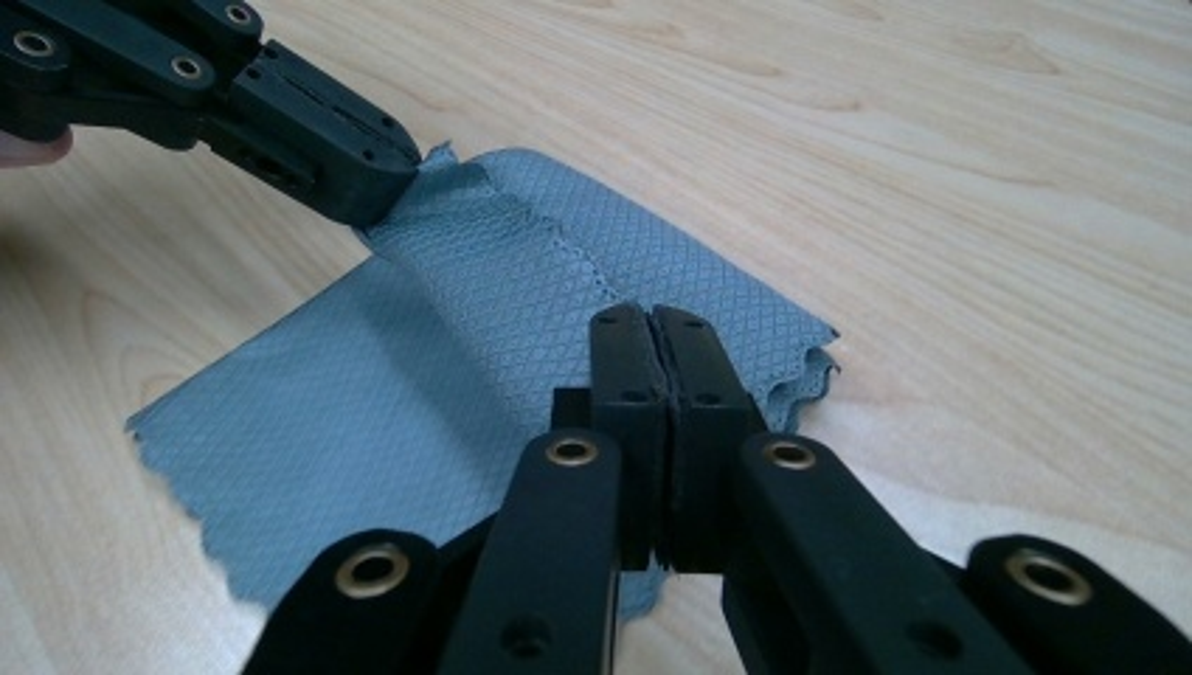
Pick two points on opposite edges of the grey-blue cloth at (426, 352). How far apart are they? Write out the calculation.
Actual span ~ 15.5 cm
Edges: (141, 451), (715, 253)
Span in the image = sqrt((715 - 141)**2 + (451 - 253)**2) = 607 px
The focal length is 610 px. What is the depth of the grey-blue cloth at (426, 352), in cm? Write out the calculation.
Distance from the camera = focal length * actual span / span in the image = 610 * 15.5 / 607 = 15.6 cm
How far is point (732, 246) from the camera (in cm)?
18.4
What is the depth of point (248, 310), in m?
0.180
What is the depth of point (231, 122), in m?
0.128
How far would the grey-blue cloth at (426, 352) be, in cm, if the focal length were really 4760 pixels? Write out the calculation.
Distance from the camera = focal length * actual span / span in the image = 4760 * 15.5 / 607 = 121.5 cm
